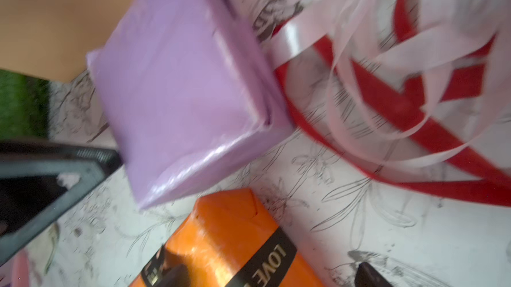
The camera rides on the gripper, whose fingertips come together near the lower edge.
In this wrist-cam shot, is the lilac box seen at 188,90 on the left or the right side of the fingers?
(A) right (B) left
(B) left

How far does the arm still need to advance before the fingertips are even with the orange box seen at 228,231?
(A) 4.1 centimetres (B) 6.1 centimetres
(A) 4.1 centimetres

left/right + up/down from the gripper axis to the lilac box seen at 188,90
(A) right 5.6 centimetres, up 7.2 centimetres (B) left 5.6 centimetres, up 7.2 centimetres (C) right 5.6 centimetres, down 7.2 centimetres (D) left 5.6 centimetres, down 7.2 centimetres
(B) left 5.6 centimetres, up 7.2 centimetres

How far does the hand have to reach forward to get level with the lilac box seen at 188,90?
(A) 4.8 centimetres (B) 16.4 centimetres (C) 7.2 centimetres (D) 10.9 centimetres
(C) 7.2 centimetres

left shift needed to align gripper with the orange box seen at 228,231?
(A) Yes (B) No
(A) Yes

